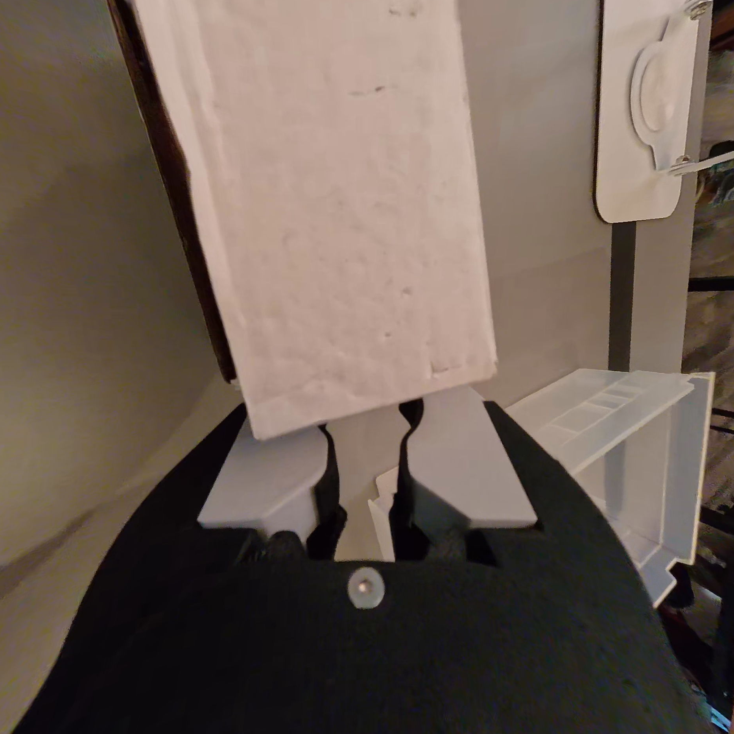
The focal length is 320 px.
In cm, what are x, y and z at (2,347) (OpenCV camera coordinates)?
(-16.5, -0.9, 14.5)

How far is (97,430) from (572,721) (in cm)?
20.9

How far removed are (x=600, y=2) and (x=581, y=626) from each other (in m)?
0.448

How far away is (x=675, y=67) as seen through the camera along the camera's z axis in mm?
322

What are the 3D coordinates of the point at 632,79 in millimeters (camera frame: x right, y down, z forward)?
(252, -272, 299)

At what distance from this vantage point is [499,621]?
0.046 m

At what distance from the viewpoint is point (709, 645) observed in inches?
78.42

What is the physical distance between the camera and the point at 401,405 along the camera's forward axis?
10.9cm

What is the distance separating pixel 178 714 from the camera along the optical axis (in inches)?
1.49

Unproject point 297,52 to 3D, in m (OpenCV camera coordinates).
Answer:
(-0.011, -0.050, 0.051)

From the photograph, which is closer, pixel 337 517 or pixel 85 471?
pixel 85 471

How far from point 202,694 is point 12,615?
0.219 m

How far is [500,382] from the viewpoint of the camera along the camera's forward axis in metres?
0.296

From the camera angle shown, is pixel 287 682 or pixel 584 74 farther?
pixel 584 74

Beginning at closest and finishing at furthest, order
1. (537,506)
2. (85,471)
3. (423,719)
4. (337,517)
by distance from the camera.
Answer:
1. (423,719)
2. (537,506)
3. (85,471)
4. (337,517)

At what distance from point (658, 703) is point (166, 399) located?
0.204 metres

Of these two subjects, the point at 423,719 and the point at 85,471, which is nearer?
the point at 423,719

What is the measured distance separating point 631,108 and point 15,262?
0.482 metres

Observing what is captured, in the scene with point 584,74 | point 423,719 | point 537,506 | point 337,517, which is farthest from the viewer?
point 584,74

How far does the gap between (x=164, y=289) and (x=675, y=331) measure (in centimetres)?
59.9

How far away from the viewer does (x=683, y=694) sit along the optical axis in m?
0.042

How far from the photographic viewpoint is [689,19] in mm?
318

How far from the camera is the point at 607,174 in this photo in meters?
0.308
